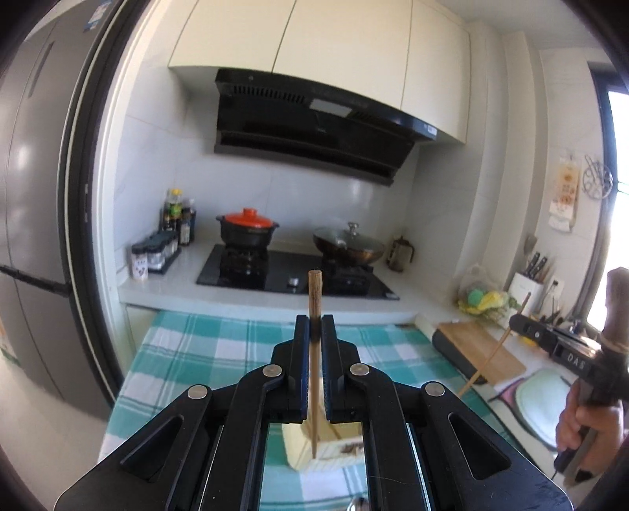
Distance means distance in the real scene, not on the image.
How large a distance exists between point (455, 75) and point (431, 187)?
2.022ft

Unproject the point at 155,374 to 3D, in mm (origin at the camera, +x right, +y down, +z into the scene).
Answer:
(-339, 247, 402)

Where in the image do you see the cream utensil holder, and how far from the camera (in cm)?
(299,449), 27.1 cm

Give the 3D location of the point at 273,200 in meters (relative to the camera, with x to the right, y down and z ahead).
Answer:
(-0.191, -0.292, 1.148)

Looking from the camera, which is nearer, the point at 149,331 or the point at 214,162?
the point at 149,331

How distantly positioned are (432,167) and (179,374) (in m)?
1.359

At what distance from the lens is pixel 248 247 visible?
2.869ft

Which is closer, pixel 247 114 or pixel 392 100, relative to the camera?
pixel 392 100

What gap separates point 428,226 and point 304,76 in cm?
89.8

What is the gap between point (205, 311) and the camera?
644mm

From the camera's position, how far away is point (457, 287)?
95.3 centimetres

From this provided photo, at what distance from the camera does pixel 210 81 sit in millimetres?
715

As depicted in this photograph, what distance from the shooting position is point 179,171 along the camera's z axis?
0.982 meters

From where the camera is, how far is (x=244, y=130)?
2.886ft

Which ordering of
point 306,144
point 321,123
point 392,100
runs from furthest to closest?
point 306,144 → point 321,123 → point 392,100

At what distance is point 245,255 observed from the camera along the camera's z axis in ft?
2.917

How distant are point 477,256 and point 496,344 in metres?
0.455

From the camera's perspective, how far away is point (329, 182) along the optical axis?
118.0 cm
